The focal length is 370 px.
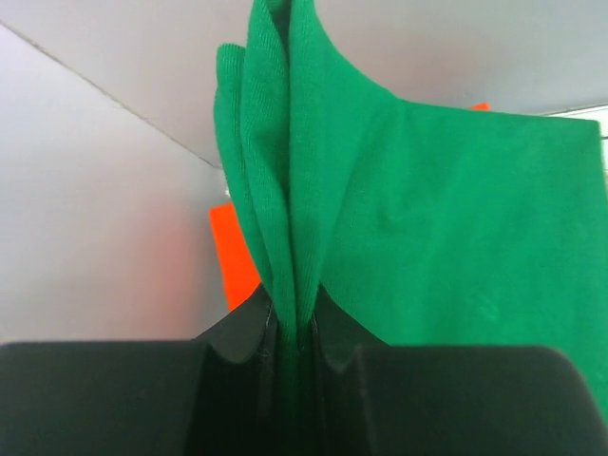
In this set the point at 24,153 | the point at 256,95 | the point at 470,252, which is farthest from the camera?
the point at 470,252

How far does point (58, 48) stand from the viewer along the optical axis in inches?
7.90

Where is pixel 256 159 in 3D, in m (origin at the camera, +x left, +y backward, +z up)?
(0.012, -0.108, 0.021)

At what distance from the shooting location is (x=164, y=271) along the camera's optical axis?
0.27 m

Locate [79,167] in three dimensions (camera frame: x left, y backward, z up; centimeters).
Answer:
(12.6, -21.4, 3.7)

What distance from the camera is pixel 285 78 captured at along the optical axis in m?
0.12

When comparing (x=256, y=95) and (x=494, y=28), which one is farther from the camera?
(x=494, y=28)

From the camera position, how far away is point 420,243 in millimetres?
206

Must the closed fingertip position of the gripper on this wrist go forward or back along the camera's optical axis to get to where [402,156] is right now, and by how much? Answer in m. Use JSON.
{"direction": "forward", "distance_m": 0.059}

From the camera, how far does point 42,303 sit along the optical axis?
18.3 centimetres

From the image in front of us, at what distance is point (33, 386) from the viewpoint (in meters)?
0.03

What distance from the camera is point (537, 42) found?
0.698 ft

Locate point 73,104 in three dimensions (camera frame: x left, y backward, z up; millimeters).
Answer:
(130, -216, 75)

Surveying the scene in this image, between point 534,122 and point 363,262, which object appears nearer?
point 363,262

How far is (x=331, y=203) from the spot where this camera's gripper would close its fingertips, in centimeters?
3.7

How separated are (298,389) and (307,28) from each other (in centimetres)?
10.6

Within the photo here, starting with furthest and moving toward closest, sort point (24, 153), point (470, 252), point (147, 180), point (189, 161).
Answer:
point (189, 161) → point (147, 180) → point (470, 252) → point (24, 153)

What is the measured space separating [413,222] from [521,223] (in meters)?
0.07

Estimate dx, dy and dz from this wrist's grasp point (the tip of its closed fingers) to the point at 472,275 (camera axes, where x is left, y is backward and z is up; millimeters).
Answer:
(-104, -66, -8)

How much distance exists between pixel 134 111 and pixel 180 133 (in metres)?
0.04

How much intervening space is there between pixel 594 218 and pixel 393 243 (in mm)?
130

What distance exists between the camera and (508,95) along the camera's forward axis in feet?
0.86

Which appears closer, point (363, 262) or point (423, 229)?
point (363, 262)

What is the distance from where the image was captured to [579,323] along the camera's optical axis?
206mm

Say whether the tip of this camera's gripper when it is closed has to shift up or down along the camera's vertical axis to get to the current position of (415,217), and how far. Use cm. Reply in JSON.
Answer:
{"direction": "up", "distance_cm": 2.6}

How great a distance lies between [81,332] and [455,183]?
22.7cm
